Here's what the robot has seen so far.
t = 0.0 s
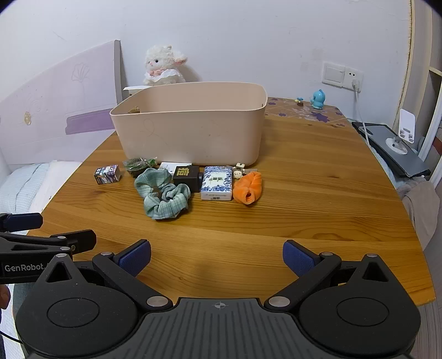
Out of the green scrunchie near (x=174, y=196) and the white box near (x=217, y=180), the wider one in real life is the green scrunchie.
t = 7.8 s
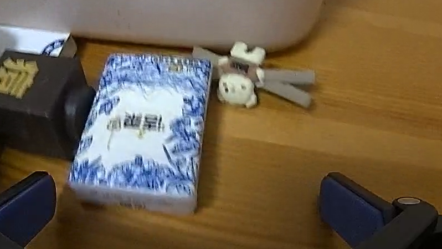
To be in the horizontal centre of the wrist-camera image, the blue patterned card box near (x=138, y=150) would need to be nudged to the right.
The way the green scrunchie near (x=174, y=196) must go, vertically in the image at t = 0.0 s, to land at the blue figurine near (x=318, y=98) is up.
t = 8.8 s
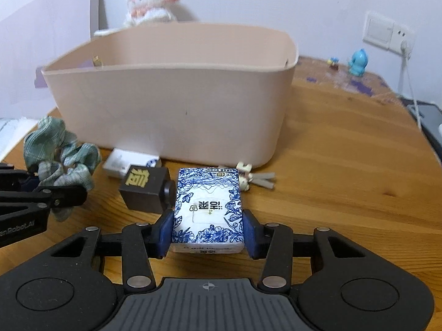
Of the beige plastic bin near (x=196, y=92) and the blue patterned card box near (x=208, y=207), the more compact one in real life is the blue patterned card box.
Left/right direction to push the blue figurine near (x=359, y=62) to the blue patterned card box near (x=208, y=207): left.
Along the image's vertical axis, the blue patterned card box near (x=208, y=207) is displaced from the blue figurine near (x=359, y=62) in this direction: down.
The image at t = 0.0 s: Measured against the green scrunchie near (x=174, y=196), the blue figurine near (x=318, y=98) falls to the right in the image.
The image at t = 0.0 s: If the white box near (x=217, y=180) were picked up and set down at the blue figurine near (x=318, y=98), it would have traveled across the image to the right.
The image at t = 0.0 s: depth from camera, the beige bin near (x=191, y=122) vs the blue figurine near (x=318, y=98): closer
